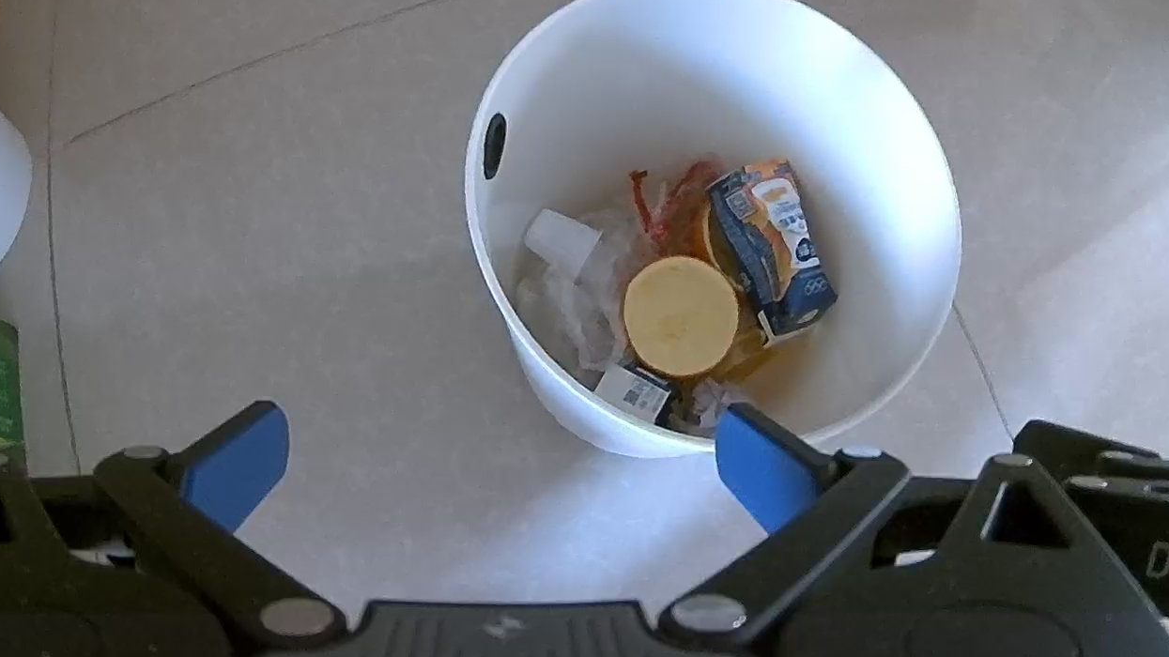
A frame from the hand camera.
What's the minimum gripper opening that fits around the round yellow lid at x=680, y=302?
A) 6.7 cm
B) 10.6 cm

A

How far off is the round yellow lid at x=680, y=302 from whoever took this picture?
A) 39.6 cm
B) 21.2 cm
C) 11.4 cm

A

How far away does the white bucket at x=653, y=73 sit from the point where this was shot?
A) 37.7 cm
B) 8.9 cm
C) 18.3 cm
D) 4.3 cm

A

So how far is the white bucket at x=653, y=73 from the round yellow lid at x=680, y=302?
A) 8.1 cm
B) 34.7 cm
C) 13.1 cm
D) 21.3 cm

C

